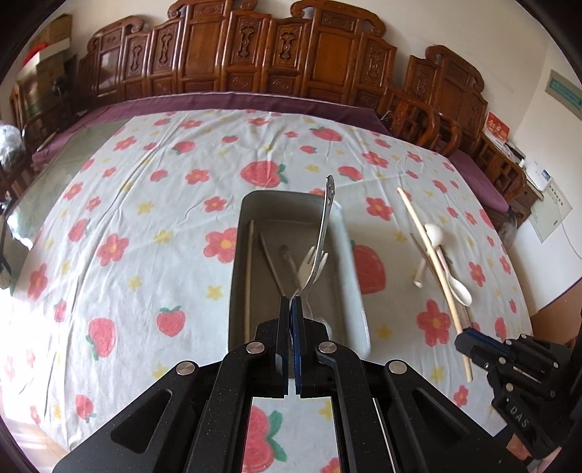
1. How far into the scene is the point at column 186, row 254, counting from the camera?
10.2 inches
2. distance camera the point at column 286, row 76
36.3 inches
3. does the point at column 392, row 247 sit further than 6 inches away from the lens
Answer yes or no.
Yes
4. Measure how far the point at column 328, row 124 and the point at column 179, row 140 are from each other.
15.2 inches
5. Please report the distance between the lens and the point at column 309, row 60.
33.8 inches
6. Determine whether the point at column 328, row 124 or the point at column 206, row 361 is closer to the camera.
The point at column 206, row 361
